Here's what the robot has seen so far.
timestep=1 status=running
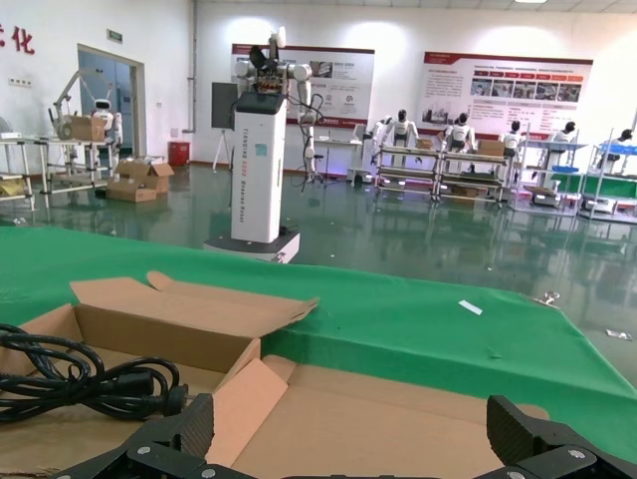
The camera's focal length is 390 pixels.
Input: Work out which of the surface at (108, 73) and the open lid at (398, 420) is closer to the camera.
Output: the open lid at (398, 420)
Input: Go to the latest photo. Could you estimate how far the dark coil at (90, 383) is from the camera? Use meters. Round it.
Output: 0.4 m
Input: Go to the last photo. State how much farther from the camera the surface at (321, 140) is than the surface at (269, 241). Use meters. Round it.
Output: 3.7 m
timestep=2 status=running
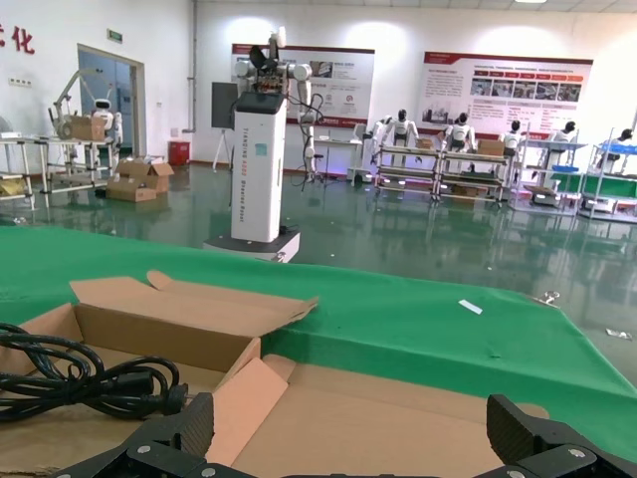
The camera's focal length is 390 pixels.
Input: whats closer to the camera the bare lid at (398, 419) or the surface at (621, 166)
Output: the bare lid at (398, 419)
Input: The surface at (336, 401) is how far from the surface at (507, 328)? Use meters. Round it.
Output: 0.3 m
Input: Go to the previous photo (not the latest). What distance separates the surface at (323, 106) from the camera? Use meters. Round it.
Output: 6.4 m
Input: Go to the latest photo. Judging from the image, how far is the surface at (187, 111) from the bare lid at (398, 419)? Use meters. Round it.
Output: 7.5 m
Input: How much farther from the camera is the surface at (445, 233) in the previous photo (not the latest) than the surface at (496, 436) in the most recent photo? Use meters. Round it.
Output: 4.0 m
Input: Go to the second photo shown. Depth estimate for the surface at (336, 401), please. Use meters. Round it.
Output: 0.4 m
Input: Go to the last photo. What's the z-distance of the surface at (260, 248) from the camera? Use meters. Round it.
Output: 2.6 m
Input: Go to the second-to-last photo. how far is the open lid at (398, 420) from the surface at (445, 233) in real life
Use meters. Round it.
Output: 4.0 m
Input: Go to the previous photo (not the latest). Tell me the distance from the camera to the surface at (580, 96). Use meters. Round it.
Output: 5.7 m
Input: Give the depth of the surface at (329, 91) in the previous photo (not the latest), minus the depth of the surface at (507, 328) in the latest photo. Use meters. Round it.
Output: 5.7 m
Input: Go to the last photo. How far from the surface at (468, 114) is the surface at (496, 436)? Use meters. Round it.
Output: 6.7 m
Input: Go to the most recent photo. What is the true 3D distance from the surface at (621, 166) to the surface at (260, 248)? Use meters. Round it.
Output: 5.0 m
